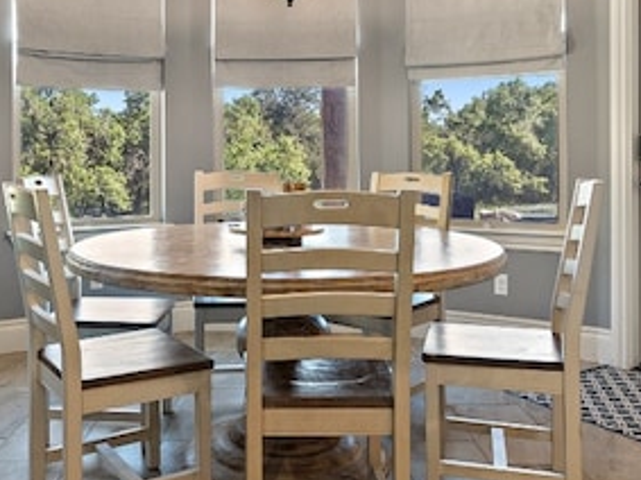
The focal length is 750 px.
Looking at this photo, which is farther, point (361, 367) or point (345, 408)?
point (361, 367)

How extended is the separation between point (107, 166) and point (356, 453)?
2183 mm

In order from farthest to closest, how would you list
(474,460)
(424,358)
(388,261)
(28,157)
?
(28,157)
(474,460)
(424,358)
(388,261)

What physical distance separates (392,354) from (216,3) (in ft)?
9.01

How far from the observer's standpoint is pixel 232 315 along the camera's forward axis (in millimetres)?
3194

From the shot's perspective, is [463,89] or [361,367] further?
[463,89]

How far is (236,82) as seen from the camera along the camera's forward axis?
4052 millimetres

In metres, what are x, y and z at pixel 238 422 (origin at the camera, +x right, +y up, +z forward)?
(-0.30, -0.64, 2.77)

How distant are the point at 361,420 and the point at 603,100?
7.89 feet

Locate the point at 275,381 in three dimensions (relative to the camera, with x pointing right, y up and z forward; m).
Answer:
(-0.13, -0.37, 2.08)

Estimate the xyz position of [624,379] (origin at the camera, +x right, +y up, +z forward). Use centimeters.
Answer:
(132, -59, 351)

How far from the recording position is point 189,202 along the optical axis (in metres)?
4.12

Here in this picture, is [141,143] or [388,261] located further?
[141,143]

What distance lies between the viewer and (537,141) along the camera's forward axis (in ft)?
12.9

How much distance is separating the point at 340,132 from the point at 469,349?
2204mm

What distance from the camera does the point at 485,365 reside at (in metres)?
2.17

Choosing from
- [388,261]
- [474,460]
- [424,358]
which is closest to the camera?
[388,261]

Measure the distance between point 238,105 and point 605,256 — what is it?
79.8 inches

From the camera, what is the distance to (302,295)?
5.94 ft

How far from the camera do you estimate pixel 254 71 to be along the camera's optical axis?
13.3 feet

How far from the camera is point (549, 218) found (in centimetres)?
396

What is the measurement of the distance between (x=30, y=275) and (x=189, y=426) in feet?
3.27

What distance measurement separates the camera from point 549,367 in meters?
2.16
